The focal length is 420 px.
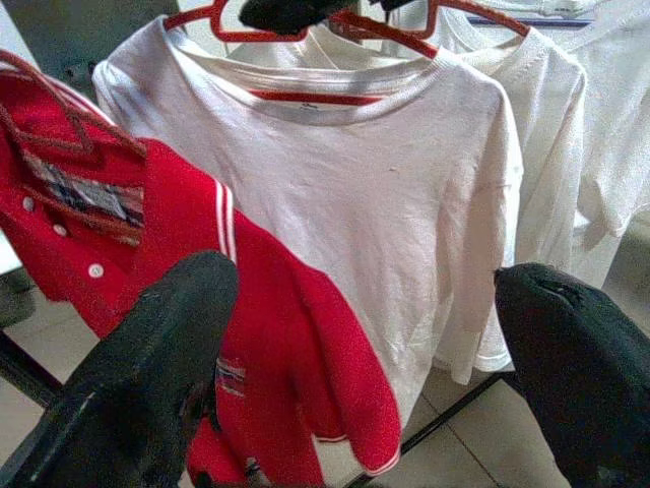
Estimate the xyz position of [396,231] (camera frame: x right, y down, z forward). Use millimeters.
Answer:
(66, -13, 403)

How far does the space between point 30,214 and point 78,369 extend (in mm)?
350

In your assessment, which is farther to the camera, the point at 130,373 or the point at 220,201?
the point at 220,201

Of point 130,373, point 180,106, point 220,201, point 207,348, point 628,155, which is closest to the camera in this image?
point 130,373

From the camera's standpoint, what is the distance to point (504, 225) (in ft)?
1.168

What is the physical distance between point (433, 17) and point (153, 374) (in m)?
0.381

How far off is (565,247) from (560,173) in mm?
109

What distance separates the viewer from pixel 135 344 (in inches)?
2.59

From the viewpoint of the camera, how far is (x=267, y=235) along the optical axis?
278mm

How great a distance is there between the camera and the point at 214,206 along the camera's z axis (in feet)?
0.866

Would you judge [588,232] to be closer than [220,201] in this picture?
No

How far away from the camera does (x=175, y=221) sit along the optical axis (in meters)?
0.276

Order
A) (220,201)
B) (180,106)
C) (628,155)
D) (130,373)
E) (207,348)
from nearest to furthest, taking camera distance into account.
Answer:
(130,373)
(207,348)
(220,201)
(180,106)
(628,155)

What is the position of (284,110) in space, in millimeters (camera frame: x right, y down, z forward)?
(-37, -114, 353)

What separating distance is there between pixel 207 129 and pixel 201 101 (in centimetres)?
2.6

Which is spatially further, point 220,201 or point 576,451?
point 220,201

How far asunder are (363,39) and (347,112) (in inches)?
3.43

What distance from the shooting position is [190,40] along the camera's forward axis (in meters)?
0.350

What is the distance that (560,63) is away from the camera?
1.197 ft

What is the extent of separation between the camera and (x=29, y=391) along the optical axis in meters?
0.374

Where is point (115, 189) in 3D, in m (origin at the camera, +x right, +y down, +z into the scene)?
(-0.158, -0.041, 0.307)

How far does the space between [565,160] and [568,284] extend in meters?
0.399

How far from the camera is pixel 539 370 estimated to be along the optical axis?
8.2 centimetres
